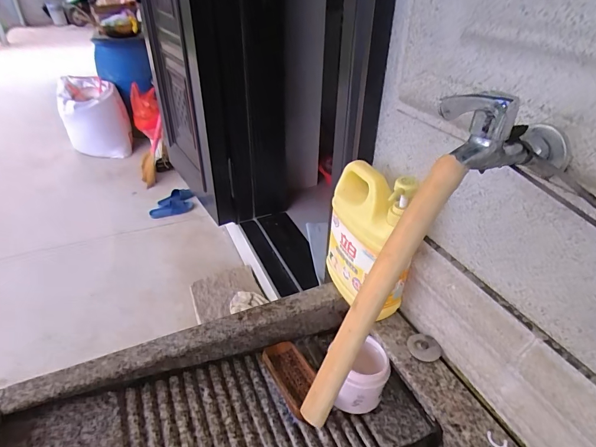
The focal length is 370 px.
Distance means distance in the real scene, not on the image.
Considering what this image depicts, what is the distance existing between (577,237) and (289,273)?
1.22 m

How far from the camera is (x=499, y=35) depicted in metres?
0.34

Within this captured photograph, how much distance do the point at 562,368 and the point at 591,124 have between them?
23.5cm

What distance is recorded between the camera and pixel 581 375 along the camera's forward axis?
13.90 inches

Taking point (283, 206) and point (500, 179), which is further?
point (283, 206)

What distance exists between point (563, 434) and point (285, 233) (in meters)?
1.25

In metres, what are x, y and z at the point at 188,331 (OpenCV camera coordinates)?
(-0.165, 0.163, 0.562)

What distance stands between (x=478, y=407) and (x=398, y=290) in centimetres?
17.6

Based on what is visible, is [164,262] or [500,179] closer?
[500,179]

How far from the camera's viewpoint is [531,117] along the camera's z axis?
1.068ft

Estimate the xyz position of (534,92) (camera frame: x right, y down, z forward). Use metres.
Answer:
(0.206, -0.114, 0.324)

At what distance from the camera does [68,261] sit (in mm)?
1901

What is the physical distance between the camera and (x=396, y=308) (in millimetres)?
578

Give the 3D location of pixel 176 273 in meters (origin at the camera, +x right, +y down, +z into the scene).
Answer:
(-0.560, 0.230, 1.722)

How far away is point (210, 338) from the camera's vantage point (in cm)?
55.7

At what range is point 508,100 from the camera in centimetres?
26.6

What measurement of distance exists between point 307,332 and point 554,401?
15.00 inches

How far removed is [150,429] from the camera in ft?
1.63

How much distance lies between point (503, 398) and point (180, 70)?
60.60 inches

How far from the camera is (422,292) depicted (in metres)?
0.54

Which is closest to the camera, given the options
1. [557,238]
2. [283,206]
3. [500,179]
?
[557,238]

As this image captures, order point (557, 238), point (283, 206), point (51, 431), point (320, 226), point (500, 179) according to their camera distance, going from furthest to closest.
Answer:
point (283, 206)
point (320, 226)
point (51, 431)
point (500, 179)
point (557, 238)

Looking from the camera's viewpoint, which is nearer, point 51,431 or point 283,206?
point 51,431
